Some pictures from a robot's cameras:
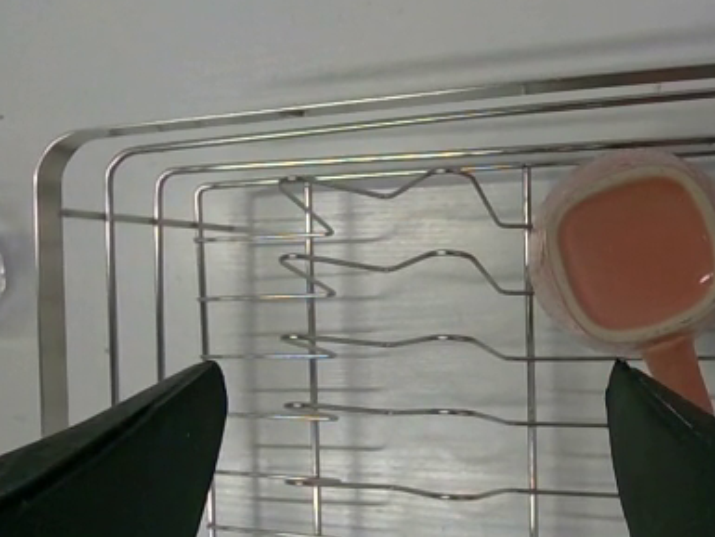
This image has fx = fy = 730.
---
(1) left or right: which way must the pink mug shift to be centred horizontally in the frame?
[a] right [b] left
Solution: b
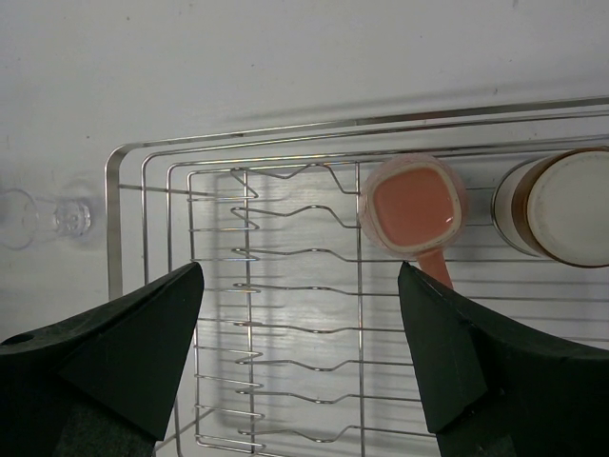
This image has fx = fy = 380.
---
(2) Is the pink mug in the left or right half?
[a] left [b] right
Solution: b
